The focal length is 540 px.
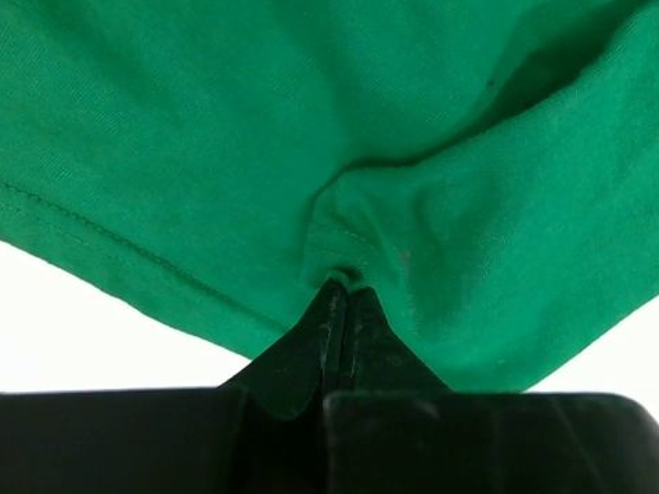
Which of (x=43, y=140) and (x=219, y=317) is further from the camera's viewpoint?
(x=219, y=317)

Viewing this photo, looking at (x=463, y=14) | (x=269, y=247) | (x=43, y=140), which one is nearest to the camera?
(x=463, y=14)

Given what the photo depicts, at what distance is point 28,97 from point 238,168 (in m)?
0.050

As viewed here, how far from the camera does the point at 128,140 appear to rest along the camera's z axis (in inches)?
5.36

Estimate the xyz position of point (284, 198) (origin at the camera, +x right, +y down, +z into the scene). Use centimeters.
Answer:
(-1.2, -1.3, 15.0)

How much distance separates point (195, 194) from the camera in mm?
148

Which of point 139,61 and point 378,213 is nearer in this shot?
point 139,61

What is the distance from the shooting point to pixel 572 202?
14.0cm

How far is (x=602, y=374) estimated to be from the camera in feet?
0.664

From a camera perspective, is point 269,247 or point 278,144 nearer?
point 278,144

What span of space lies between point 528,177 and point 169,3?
92mm

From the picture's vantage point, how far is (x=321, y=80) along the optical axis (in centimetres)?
12.7

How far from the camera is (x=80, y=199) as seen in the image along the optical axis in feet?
0.497

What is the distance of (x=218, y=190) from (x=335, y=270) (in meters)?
0.040

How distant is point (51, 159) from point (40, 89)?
0.067 ft

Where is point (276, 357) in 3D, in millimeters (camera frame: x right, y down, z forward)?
(-9, 19, 94)

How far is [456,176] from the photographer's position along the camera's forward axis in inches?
5.33

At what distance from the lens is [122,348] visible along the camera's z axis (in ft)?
0.639

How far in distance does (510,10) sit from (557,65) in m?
0.018

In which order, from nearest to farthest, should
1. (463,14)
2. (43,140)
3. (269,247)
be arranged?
(463,14) → (43,140) → (269,247)

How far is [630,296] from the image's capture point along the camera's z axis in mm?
164

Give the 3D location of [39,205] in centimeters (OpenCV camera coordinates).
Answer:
(-7.9, -1.1, 15.4)

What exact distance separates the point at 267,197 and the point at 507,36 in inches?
2.89
